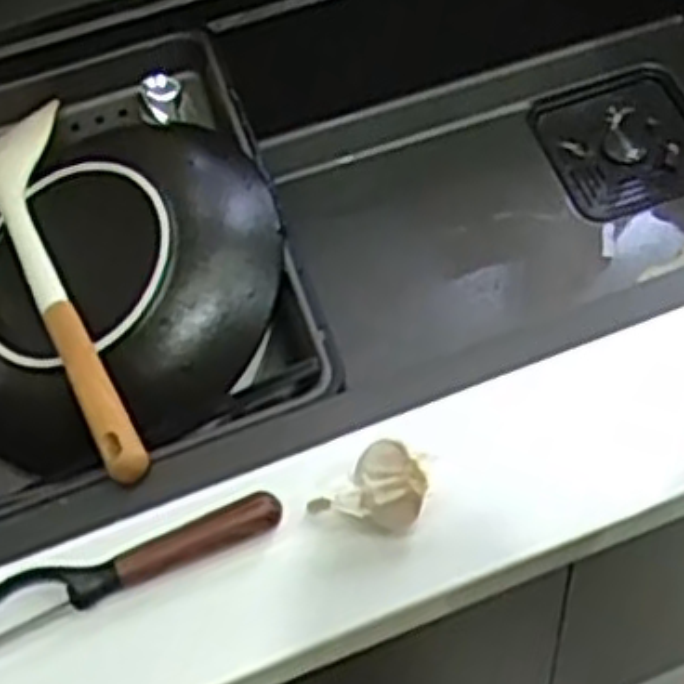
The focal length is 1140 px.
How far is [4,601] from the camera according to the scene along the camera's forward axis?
0.587 m

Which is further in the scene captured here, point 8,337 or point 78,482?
point 8,337

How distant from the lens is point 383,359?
2.862 ft

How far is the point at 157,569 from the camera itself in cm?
58.4

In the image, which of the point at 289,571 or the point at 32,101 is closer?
the point at 289,571

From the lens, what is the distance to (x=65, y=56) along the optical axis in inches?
31.83

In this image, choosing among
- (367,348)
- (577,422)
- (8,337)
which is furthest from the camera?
(367,348)

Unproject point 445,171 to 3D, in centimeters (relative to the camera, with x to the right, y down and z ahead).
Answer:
(8.7, -14.4, 96.0)

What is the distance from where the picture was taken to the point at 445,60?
3.069 feet

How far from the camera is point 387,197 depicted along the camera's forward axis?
950 millimetres

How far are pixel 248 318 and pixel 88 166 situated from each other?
14.5 centimetres

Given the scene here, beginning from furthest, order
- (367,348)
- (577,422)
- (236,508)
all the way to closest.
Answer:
(367,348) > (577,422) > (236,508)

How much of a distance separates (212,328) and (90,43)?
0.863ft

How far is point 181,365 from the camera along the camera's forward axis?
67.6 cm

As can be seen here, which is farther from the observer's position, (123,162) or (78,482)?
(123,162)

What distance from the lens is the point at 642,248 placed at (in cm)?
88.4

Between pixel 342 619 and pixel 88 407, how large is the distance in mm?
179

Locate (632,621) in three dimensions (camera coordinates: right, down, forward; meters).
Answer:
(0.264, 0.251, 1.053)

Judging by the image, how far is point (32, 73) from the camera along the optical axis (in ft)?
2.648

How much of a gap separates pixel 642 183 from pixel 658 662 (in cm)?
46.2

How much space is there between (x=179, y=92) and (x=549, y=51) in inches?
13.28

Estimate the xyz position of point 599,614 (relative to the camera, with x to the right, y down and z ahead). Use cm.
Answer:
(23.3, 24.4, 105.2)

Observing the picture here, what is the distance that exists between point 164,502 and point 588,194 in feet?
1.531
